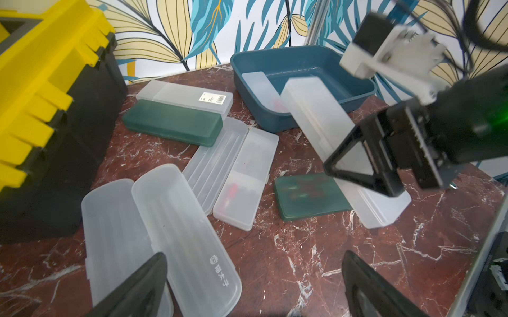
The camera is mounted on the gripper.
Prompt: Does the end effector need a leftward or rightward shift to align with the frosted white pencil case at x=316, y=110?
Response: right

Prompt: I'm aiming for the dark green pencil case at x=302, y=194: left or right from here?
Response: right

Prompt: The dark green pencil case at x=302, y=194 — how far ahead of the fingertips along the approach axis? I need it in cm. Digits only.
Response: 19.5

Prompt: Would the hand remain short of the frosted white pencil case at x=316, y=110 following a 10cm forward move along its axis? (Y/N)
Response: Y.

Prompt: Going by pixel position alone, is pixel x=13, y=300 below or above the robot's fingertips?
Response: Below.

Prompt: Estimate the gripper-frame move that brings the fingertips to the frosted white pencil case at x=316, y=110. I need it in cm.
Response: 8.5 right, 3.3 up and 17.8 forward

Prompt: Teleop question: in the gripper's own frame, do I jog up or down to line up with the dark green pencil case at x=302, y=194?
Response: down

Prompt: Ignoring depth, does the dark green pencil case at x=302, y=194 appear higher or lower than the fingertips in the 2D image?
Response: Higher.

